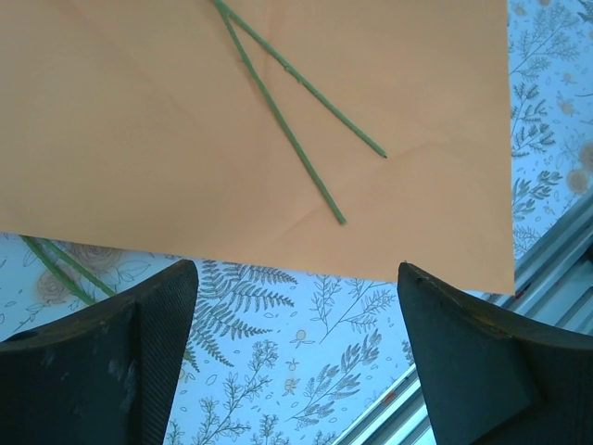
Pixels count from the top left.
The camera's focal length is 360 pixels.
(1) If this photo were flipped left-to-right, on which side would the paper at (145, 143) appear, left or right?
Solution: Right.
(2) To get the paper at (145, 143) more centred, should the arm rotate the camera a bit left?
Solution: Yes.
